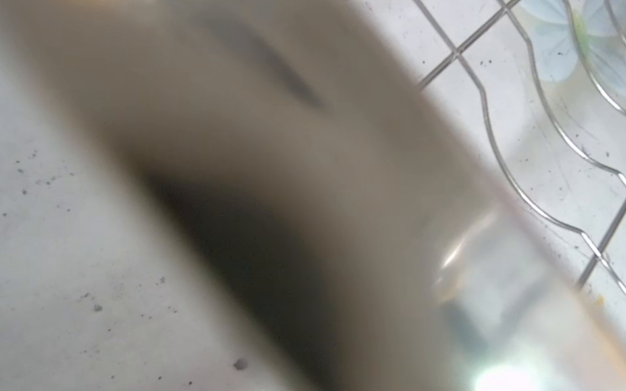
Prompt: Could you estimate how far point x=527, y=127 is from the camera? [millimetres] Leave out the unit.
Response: 213

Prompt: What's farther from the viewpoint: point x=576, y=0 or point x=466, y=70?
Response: point x=576, y=0

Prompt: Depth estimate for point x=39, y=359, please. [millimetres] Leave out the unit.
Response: 145

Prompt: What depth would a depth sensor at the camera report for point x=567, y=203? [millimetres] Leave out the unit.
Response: 208

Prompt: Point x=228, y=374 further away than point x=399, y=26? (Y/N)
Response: N.

